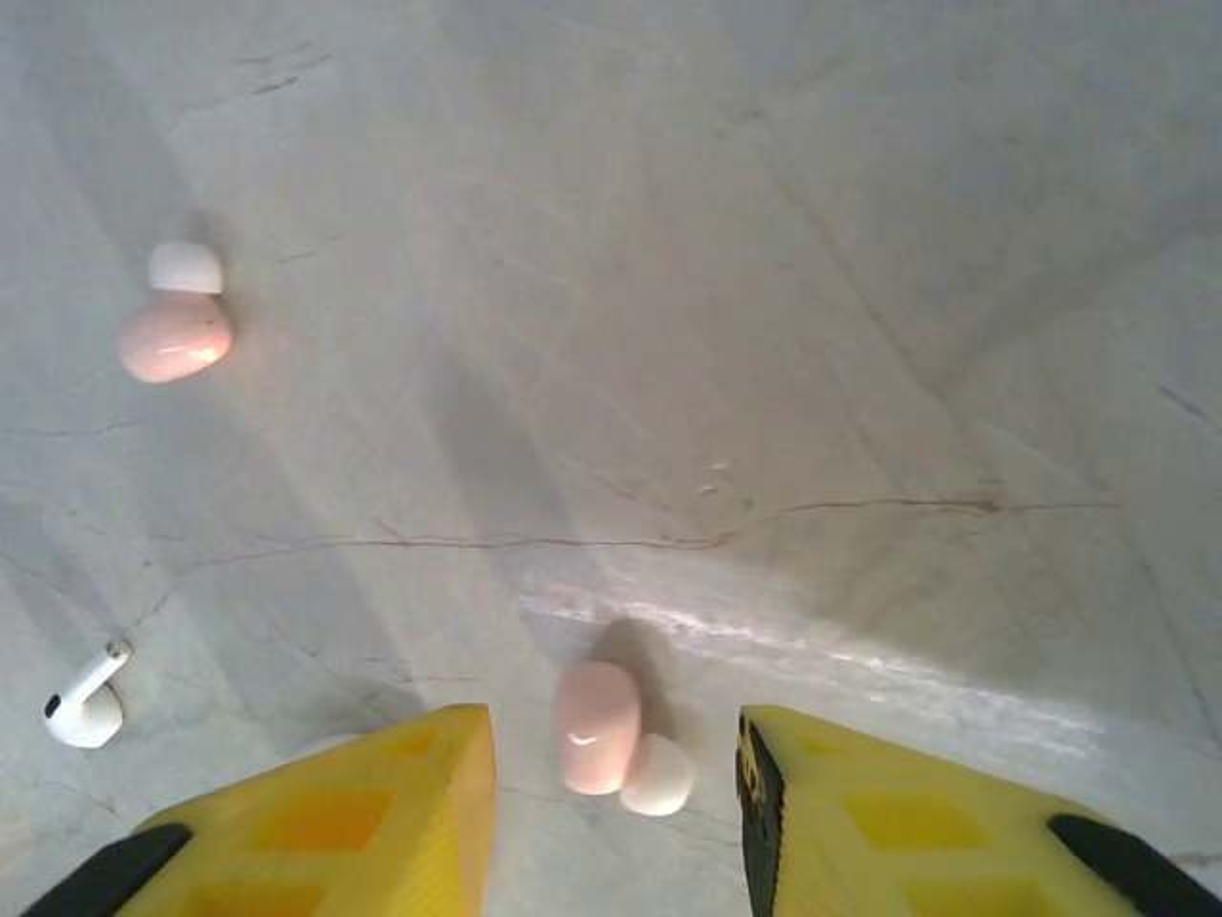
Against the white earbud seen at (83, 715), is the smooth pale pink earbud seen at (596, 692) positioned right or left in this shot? Right
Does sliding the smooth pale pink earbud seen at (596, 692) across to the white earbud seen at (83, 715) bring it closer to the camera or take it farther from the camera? Farther
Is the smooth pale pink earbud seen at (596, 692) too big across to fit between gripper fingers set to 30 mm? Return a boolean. False
